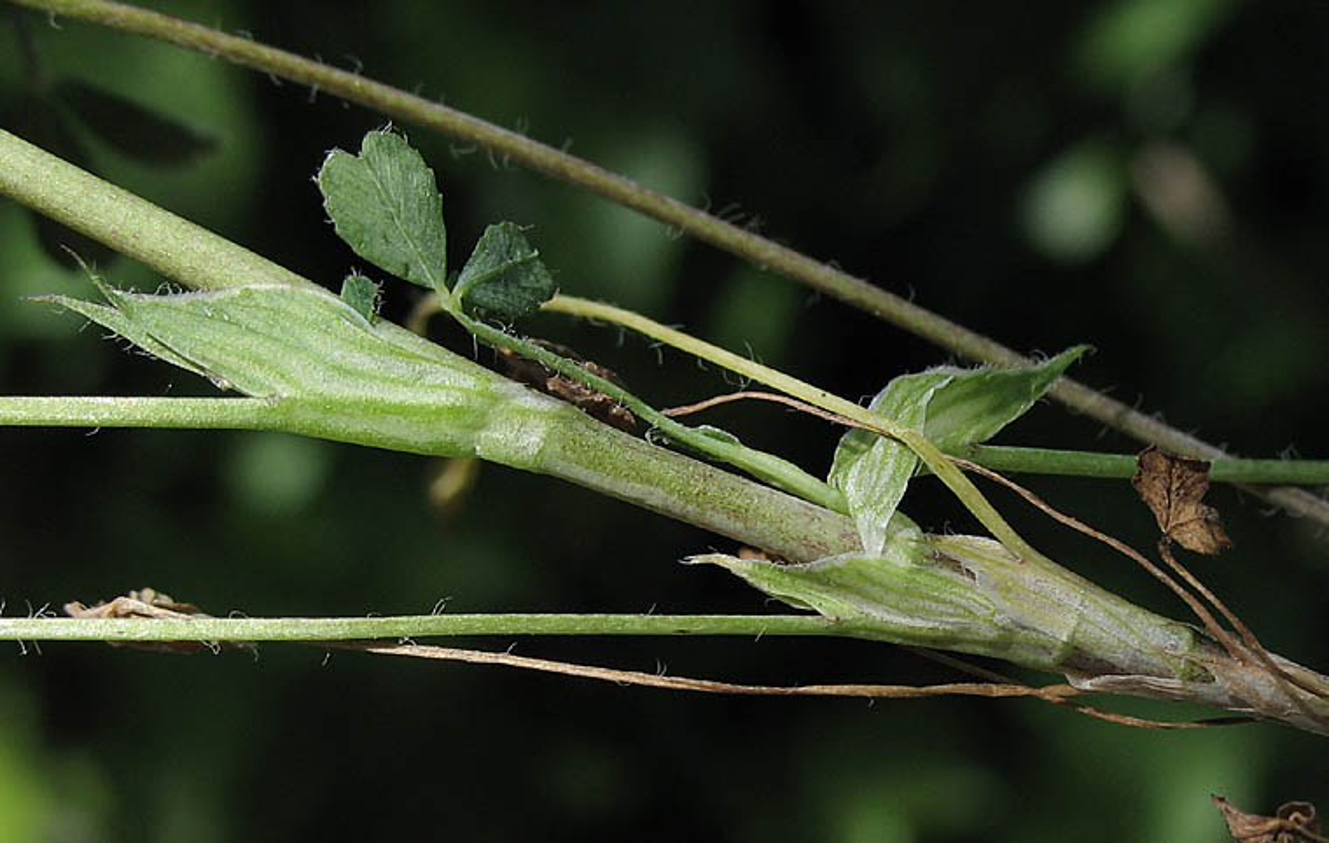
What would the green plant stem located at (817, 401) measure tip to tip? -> 2.3 centimetres.
